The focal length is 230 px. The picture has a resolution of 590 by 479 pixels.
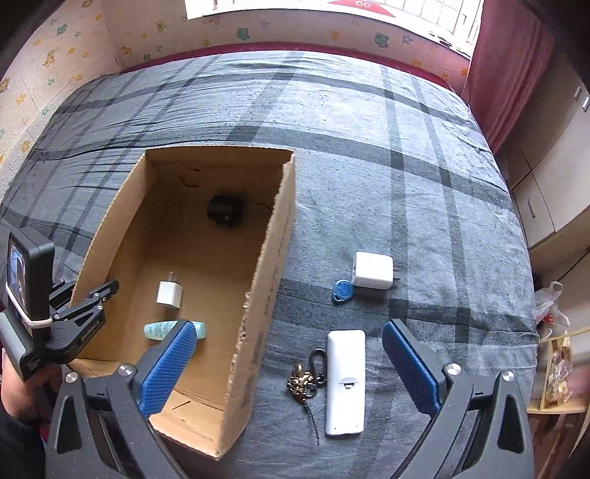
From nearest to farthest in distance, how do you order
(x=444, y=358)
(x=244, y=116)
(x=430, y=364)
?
1. (x=430, y=364)
2. (x=444, y=358)
3. (x=244, y=116)

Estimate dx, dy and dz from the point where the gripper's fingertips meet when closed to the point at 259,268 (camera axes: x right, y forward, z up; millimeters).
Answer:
(-25, 43, 27)

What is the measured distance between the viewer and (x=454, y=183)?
0.367 m

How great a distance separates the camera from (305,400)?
0.232m

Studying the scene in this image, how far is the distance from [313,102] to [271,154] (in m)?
0.347

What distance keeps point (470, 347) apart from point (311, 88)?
0.665m

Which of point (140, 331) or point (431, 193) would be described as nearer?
point (140, 331)

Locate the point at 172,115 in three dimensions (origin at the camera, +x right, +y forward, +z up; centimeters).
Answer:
(-31.6, 45.9, 37.2)

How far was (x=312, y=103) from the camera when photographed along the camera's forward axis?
1.486 ft

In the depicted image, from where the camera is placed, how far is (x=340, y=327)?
26.8cm

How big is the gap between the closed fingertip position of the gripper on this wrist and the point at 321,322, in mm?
153

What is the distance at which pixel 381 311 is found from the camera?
27.5 centimetres

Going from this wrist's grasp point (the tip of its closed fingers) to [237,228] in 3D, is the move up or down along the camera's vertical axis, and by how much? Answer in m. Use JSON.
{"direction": "up", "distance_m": 0.076}

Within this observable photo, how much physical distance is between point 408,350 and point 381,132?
478mm

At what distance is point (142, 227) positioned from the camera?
0.914 ft

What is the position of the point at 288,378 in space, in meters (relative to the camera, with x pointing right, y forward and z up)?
(-0.002, 0.244, -0.147)

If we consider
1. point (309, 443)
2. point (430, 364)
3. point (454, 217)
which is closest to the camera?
point (430, 364)

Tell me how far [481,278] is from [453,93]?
754 millimetres

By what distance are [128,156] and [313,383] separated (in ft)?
1.949

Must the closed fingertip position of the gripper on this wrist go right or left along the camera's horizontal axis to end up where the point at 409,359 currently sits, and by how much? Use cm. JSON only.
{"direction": "right", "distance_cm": 4.8}

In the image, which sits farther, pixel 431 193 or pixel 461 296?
pixel 431 193

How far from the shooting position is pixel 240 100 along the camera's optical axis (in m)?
0.463

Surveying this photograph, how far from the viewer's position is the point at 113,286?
224 mm

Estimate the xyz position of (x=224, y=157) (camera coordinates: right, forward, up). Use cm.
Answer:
(-8.1, 24.9, 11.9)

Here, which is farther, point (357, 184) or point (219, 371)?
point (357, 184)

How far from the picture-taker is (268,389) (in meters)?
0.237

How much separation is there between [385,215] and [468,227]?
0.180 metres
